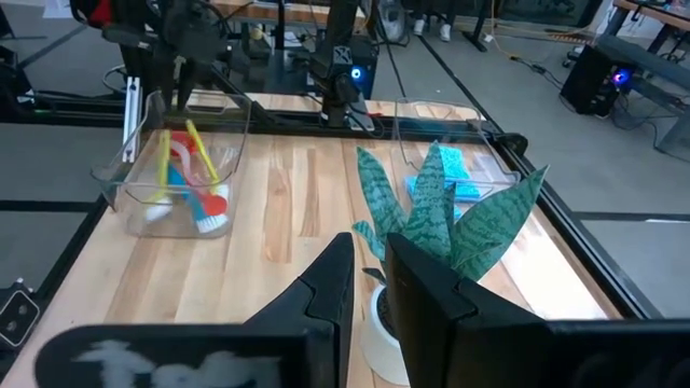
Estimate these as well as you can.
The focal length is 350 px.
Along the viewing direction, how far away is the spot at pixel x=291, y=122 (centimetres)? Roughly is fine. Write numbers in words.
Seventy-three centimetres

Along the viewing direction, how far away is the spot at pixel x=605, y=73 (centimetres)? Roughly is fine. Write numbers in words.
Two hundred eighty-three centimetres

Along the viewing direction, how far away is the spot at pixel x=61, y=230 (centimetres)? Roughly is fine. Write numbers in words.
One hundred forty-nine centimetres

Along the viewing direction, how far away is the spot at pixel x=238, y=115 (centimetres)? Roughly is fine. Write numbers in words.
Sixty-nine centimetres

Along the viewing direction, how far away is the spot at pixel x=425, y=82 (centimetres)? Roughly is fine. Write numbers in words.
Three hundred twenty-two centimetres

Along the viewing direction, how far away is the spot at pixel x=613, y=28 (centimetres)? Roughly is fine. Write numbers in words.
Three hundred twenty-nine centimetres

Could you estimate how far the spot at pixel x=592, y=93 is from the camera (centimetres)? Roughly is fine. Write numbers in words.
Two hundred ninety-three centimetres

So how far is the spot at pixel x=605, y=73 from the spot at pixel x=592, y=93 (centimetres)? Roughly is fine. Write numbers in words.
Seventeen centimetres

